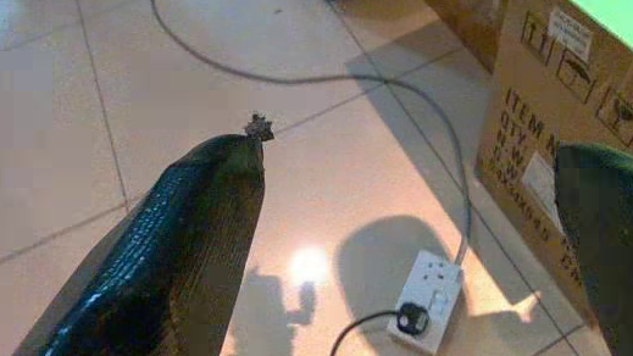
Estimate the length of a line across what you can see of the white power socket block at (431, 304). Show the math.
Actual size ≈ 7.7 cm
Edges: (401, 291), (452, 313)
Size in pixels = √((452 - 401)² + (313 - 291)²) = 56 px
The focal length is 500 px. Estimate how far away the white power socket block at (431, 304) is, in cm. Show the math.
Depth = focal length × actual size / size in pixels = 500 × 7.7 / 56 = 68.8 cm
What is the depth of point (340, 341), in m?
0.72
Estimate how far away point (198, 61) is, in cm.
101.0
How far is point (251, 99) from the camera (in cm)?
95.5
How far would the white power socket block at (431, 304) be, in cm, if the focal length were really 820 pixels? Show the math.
Depth = focal length × actual size / size in pixels = 820 × 7.7 / 56 = 112.8 cm
